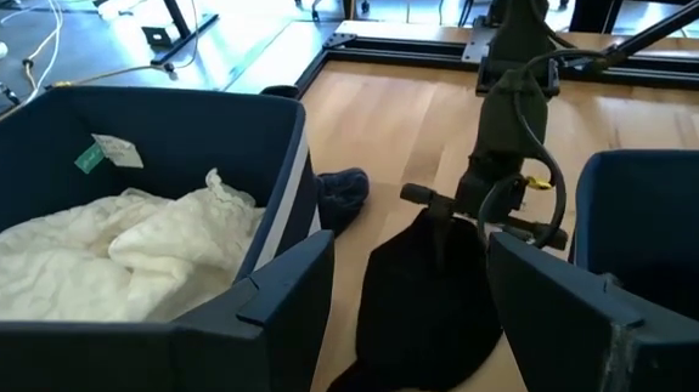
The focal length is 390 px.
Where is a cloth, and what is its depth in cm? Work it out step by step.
Position in the image: (429, 328)
Edge pixels: (362, 297), (498, 340)
Apparent span = sqrt((498 - 362)^2 + (340 - 297)^2) = 143 px
Physical span ≈ 15.4 cm
Depth = focal length * physical span / apparent span = 390 * 15.4 / 143 = 42.0 cm
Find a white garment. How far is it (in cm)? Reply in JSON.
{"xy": [133, 256], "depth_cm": 27.2}
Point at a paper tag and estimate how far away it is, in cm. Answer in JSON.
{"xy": [119, 149], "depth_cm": 39.0}
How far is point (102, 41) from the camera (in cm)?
315.1
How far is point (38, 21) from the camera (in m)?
3.600
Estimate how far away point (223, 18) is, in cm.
325.7
